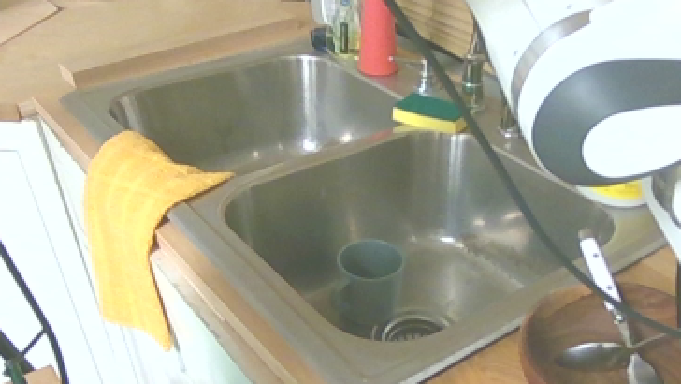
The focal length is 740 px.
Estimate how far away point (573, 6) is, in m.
0.432
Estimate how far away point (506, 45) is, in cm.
46.3
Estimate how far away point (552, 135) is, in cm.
41.0
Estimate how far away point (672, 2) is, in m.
0.388
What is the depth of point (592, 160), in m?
0.415
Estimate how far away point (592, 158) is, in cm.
41.4
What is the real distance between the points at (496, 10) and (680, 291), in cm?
27.6
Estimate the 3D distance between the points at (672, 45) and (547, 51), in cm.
6.7
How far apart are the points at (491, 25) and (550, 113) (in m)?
0.112
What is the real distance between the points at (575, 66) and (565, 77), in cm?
0.8
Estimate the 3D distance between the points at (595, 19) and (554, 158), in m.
0.079
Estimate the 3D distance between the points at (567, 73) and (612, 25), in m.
0.037
